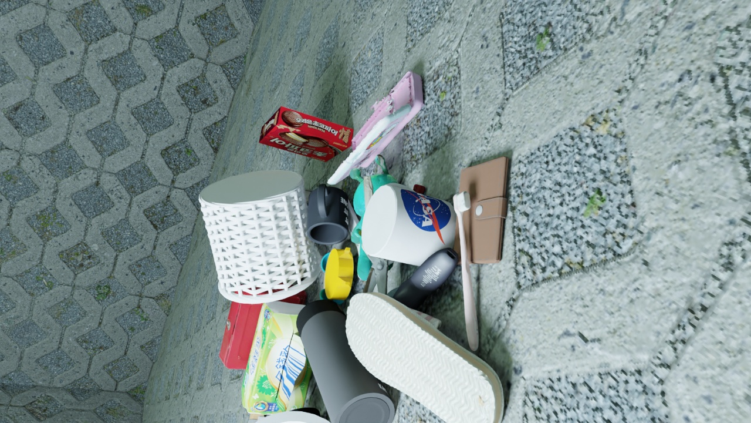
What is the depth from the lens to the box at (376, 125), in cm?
88.5
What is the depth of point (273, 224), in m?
1.074
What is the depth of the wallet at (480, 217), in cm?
62.8
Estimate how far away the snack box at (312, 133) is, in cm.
109.6
